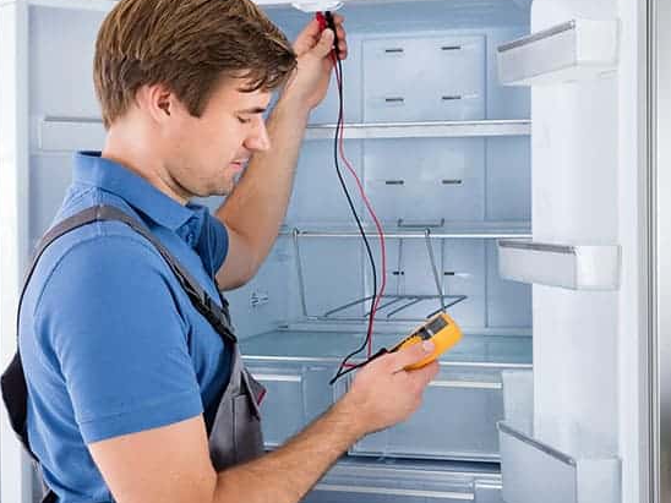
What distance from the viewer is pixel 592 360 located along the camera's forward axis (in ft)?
4.78

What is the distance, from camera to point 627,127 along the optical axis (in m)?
1.32

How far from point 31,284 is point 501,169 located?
1.22 m

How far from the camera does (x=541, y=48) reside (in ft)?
4.54

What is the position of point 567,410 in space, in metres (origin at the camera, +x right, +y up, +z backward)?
(0.33, -0.23, -1.53)

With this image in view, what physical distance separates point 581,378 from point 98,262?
2.40 ft

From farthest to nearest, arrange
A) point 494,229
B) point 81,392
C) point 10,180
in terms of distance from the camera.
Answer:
point 494,229
point 10,180
point 81,392

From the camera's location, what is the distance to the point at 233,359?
129 centimetres

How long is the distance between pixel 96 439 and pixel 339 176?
1.17 m

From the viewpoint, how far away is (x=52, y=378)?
1.16m

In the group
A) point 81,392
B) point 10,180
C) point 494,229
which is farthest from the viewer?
point 494,229

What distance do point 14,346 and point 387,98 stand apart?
924 mm

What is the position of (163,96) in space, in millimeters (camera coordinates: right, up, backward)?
(-192, 173, -1171)

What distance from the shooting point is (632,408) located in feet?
4.38

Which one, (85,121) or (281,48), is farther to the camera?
(85,121)

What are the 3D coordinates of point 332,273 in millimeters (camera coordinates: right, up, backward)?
(-7, -47, -2261)

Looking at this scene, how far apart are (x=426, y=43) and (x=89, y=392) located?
126 cm

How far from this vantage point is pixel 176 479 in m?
1.09

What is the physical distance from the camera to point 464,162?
217 cm

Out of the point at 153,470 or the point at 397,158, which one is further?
the point at 397,158

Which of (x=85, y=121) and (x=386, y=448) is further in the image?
(x=386, y=448)

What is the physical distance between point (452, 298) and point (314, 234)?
0.37m

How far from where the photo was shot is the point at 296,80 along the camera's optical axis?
170 centimetres
